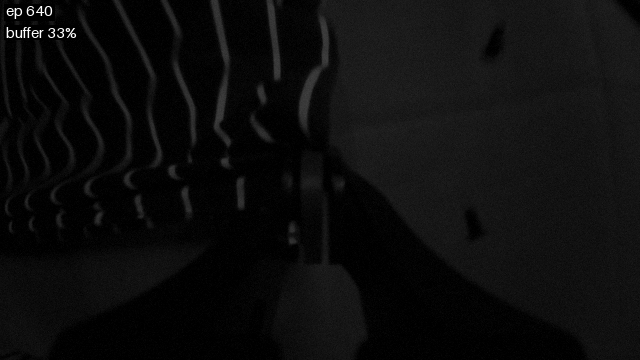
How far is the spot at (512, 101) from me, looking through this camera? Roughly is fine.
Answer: 0.16 m.
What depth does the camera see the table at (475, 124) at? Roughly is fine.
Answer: 0.16 m.
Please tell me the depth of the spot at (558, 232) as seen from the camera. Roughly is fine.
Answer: 0.15 m.
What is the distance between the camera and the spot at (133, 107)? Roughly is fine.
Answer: 0.18 m.
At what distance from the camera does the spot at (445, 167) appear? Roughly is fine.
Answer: 0.16 m.
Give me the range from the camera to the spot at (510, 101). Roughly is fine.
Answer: 0.16 m.
